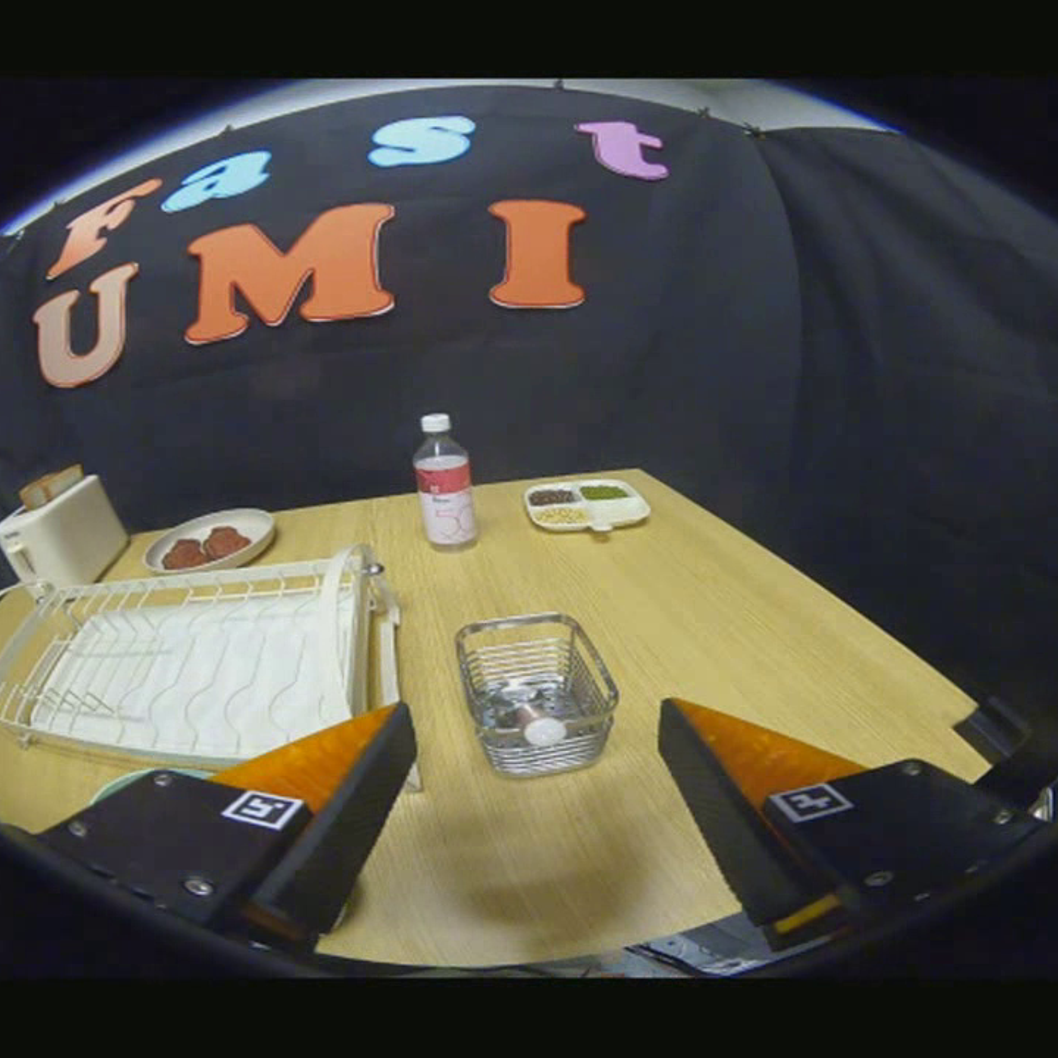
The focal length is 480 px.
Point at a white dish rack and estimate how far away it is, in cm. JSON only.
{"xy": [190, 666], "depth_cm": 36.0}
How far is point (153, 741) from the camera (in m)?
0.273
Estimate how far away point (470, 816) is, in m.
0.251
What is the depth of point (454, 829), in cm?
24.2
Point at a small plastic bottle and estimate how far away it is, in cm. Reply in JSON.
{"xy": [444, 482], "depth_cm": 51.2}
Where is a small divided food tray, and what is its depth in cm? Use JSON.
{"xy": [595, 504], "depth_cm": 64.3}
